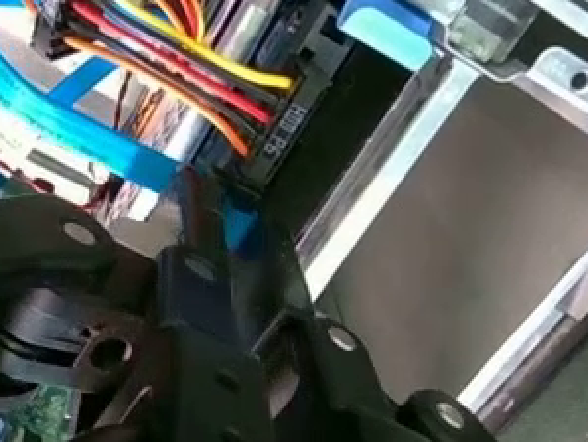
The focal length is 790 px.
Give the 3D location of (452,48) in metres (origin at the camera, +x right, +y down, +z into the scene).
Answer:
(0.028, -0.031, 0.152)

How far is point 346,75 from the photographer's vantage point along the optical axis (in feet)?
0.51

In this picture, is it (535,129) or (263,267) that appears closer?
(263,267)

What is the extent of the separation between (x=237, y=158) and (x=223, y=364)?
6.8 centimetres

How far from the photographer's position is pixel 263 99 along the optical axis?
14.9 centimetres

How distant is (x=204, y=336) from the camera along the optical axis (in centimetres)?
10.0

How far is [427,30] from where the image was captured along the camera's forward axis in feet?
0.49

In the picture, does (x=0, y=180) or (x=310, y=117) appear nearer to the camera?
(x=310, y=117)

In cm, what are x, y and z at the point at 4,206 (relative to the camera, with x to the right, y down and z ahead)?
(-4.1, -0.2, 10.7)

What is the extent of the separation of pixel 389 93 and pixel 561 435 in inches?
3.13

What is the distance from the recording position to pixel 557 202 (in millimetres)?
209

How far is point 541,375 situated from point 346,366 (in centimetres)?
6.1

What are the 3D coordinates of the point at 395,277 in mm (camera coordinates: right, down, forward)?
(34, 19, 274)

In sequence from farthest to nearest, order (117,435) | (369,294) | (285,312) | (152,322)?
(369,294) > (285,312) > (152,322) > (117,435)

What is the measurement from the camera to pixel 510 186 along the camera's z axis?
0.23 m

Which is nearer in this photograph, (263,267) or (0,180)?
(263,267)

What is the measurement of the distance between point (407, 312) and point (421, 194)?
49 millimetres

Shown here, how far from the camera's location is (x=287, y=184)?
0.16m

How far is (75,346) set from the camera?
112 millimetres

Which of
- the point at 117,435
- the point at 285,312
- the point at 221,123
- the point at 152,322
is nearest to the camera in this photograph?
the point at 117,435

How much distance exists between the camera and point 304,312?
0.13m

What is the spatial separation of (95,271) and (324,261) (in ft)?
0.22
